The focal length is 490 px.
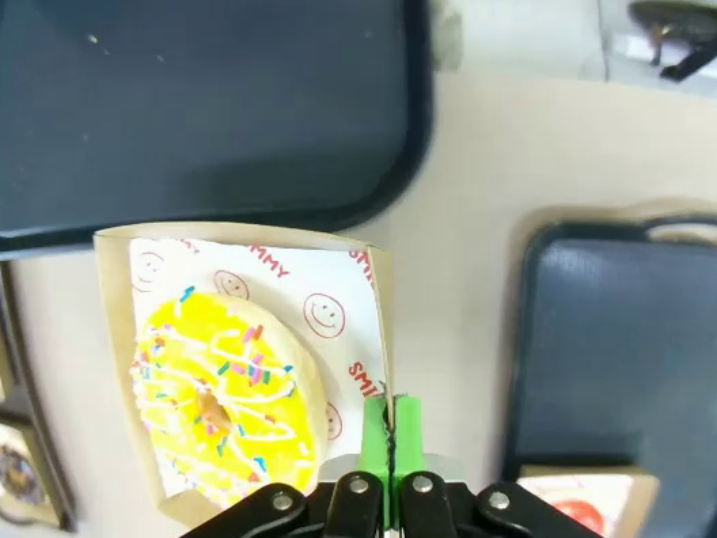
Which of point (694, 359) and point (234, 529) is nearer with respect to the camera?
point (234, 529)

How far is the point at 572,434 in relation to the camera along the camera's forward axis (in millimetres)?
383

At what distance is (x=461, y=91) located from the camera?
33.5 cm

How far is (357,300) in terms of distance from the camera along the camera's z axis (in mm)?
156

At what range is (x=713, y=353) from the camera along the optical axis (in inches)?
13.75

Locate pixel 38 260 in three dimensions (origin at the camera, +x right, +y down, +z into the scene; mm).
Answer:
(-320, -13, 420)

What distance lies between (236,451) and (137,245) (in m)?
0.093

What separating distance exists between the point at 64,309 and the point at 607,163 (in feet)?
1.650

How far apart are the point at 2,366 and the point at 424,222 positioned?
1.510 feet

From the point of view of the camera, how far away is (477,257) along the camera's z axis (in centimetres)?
36.4

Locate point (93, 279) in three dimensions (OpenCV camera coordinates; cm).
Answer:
(-24.9, 0.7, 41.5)

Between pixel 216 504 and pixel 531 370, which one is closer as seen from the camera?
pixel 216 504

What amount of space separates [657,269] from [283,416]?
1.059 feet

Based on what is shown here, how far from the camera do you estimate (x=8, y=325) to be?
1.391 feet

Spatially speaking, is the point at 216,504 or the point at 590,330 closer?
the point at 216,504

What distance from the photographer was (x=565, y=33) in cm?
104.6

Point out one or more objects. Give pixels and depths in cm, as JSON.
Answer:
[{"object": "cardboard box", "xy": [116, 249], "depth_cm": 19.5}, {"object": "yellow donut", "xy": [224, 397], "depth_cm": 16.6}]

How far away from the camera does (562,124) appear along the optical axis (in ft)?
1.083
